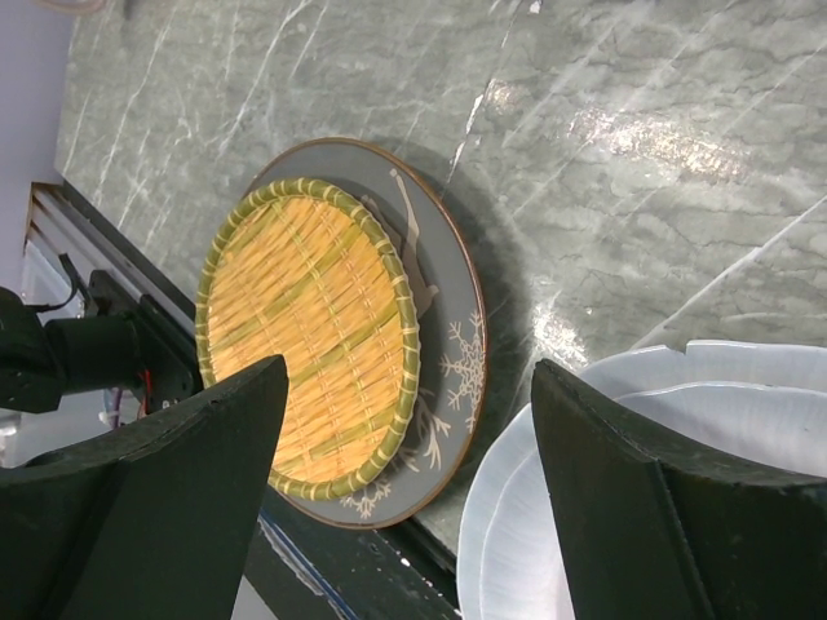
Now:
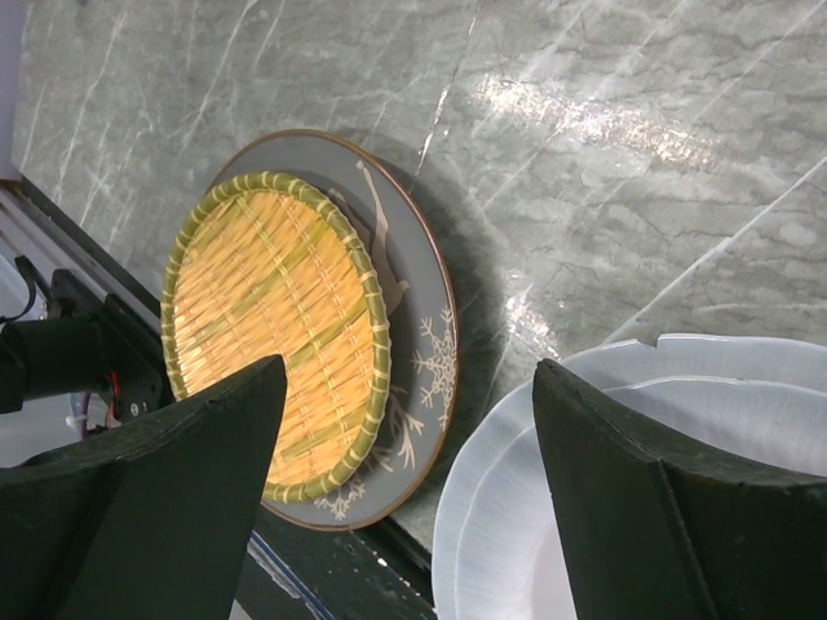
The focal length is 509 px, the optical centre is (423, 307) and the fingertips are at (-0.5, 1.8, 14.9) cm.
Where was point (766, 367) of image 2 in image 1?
[795, 374]
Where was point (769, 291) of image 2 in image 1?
[799, 300]
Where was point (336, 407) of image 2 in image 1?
[365, 407]
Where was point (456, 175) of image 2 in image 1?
[487, 183]
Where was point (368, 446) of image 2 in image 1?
[396, 446]
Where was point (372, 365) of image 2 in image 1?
[401, 367]
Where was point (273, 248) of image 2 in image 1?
[306, 252]
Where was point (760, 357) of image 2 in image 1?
[789, 364]
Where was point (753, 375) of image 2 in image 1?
[782, 381]
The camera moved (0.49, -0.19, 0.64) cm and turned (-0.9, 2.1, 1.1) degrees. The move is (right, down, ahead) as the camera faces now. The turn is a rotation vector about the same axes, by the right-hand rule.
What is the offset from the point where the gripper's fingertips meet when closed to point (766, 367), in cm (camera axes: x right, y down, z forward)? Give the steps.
In image 1: (795, 374)
Lens distortion: small
Without the rotation = (795, 374) rotated by (0.9, -2.1, -1.1) degrees = (768, 358)
Parallax in y = 358 - 367 = -9 px, too small to triangulate
Estimated depth ≈ 13.6 cm
Right of the camera = (x - centre x) · depth / focal length = (766 - 423) · 13.6 / 509 = 9.2 cm
Down from the camera = (y - centre y) · depth / focal length = (367 - 307) · 13.6 / 509 = 1.6 cm
Offset = (right, down, depth) - fingertips = (9.2, 1.6, 13.6) - (-0.5, 1.8, 14.9) = (9.7, -0.2, -1.3) cm
If I closed now, would that point be between the fingertips? no
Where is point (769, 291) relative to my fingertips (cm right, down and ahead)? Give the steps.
In image 1: (799, 300)
Lens distortion: small
Without the rotation = (799, 300) rotated by (0.9, -2.1, -1.1) degrees = (771, 285)
Parallax in y = 285 - 291 = -6 px, too small to triangulate
Estimated depth ≈ 17.1 cm
Right of the camera ≈ 11.8 cm
Down from the camera ≈ -0.5 cm
Offset = (right, down, depth) - fingertips = (11.8, -0.5, 17.1) - (-0.5, 1.8, 14.9) = (12.3, -2.3, 2.2) cm
If I closed now, would that point be between the fingertips? no
